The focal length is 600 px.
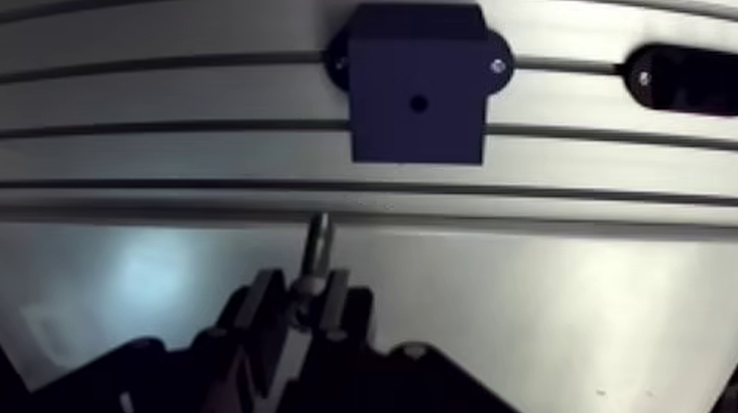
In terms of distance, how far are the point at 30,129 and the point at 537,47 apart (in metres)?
0.394

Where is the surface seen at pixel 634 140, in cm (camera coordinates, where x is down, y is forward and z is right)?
(-4.9, 39.3, 18.6)

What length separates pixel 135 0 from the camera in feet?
1.205

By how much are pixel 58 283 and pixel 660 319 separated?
0.550 m

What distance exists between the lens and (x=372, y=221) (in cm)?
44.6

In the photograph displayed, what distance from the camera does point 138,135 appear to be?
0.425 metres

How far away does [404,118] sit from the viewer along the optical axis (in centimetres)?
32.3

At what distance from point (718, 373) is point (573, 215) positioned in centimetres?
25.6

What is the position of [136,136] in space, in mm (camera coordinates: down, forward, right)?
(-53, 426, -175)

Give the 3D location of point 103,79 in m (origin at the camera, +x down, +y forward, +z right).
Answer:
(-0.094, 0.400, -0.194)

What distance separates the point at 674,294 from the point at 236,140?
37.1 cm

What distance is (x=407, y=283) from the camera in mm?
473

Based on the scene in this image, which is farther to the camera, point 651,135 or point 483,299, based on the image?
point 483,299

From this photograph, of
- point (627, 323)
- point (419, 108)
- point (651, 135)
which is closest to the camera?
point (419, 108)

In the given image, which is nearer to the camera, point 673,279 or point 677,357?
point 673,279

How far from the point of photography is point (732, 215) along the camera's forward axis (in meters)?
0.415

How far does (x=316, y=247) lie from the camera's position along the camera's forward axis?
194 millimetres

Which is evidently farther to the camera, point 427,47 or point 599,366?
point 599,366

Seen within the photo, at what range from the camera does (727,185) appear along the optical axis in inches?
15.72

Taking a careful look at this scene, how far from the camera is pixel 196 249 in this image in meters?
0.468

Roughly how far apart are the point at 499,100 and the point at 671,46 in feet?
0.401

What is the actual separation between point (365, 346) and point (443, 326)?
374 mm

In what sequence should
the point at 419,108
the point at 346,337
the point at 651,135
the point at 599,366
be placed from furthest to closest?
the point at 599,366 → the point at 651,135 → the point at 419,108 → the point at 346,337
